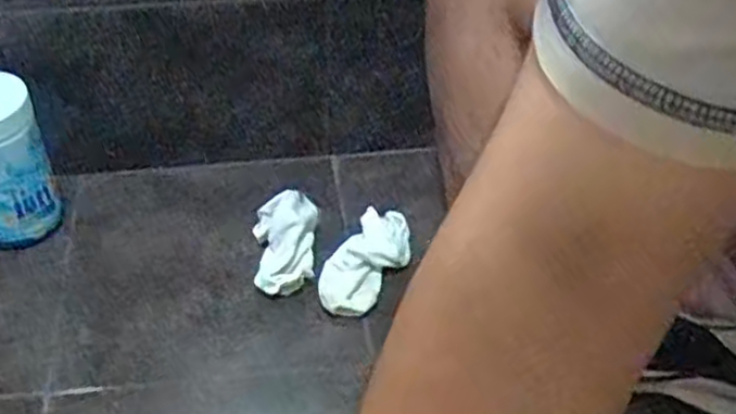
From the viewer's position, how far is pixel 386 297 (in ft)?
2.41

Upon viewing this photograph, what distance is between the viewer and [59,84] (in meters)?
0.76

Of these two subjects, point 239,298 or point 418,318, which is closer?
point 418,318

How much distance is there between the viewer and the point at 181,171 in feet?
2.80

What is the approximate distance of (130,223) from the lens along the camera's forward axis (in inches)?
31.31

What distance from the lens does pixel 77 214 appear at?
802mm

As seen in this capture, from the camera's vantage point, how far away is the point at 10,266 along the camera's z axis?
708 mm

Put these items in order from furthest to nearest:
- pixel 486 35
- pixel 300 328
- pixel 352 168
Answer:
pixel 352 168
pixel 300 328
pixel 486 35

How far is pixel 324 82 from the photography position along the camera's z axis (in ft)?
2.68

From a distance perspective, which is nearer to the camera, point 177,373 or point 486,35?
point 486,35

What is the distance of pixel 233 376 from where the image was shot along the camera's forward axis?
667 mm

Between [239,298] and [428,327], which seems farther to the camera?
[239,298]

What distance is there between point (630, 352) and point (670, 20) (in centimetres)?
12.1

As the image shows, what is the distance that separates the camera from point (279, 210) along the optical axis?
0.75 metres

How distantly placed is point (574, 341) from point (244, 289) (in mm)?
509

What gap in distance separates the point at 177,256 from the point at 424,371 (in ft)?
1.78

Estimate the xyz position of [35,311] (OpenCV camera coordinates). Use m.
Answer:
(-0.322, 0.101, 0.683)

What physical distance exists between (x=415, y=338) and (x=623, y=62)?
117 mm

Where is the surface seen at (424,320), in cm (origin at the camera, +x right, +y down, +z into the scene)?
(2.1, 4.2, 27.4)

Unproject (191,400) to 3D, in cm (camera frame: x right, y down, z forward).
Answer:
(-15.8, 17.3, 64.4)

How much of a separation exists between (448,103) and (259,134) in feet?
1.74

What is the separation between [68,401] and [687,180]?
21.40 inches

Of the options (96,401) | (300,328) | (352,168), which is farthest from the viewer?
(352,168)
